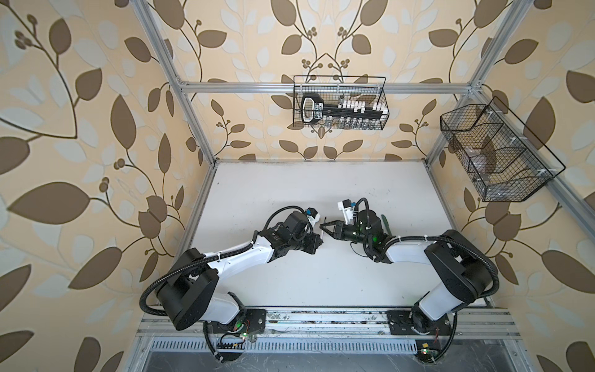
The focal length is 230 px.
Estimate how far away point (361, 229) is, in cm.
72.2
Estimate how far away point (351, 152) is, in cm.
121.8
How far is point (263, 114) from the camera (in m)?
1.040
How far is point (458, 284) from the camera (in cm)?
45.5
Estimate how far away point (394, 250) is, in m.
0.645
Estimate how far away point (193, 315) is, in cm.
43.8
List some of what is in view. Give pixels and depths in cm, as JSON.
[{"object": "black white tool in basket", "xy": [313, 108], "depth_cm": 84.7}, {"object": "aluminium base rail", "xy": [289, 331], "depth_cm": 73.8}, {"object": "aluminium frame back crossbar", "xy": [181, 86], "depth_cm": 92.3}]
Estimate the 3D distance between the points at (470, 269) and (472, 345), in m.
0.439
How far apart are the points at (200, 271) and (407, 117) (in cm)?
102.7
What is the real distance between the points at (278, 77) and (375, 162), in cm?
65.1
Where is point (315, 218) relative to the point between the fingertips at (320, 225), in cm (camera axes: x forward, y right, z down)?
-8.0, -2.4, -3.9
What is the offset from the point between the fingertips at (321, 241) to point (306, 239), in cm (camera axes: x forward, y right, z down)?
-10.0, -5.4, -3.1
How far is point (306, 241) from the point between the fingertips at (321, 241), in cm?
11.9
